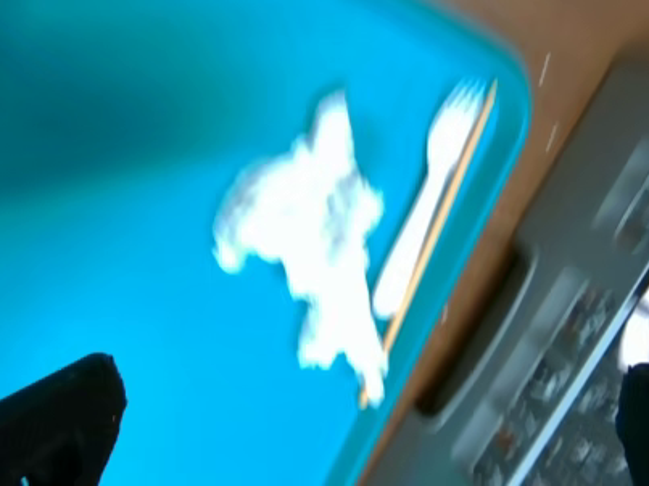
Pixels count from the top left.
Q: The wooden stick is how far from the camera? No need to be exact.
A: 36 centimetres
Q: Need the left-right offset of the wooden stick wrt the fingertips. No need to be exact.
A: right: 8 centimetres
